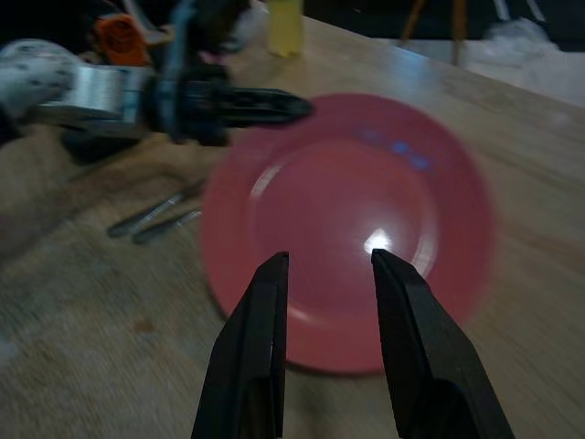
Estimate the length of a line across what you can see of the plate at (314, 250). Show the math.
Physical span ~ 22.1 cm
Endpoints: (214, 297), (481, 173)
Span in the image = sqrt((481 - 214)**2 + (297 - 173)**2) = 294 px
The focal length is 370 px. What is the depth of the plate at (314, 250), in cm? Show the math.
Depth = focal length * physical span / span in the image = 370 * 22.1 / 294 = 27.8 cm
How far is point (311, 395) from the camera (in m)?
0.232
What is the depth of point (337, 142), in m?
0.331
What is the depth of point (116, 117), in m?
0.274
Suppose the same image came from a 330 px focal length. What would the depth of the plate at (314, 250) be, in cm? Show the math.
Depth = focal length * physical span / span in the image = 330 * 22.1 / 294 = 24.8 cm
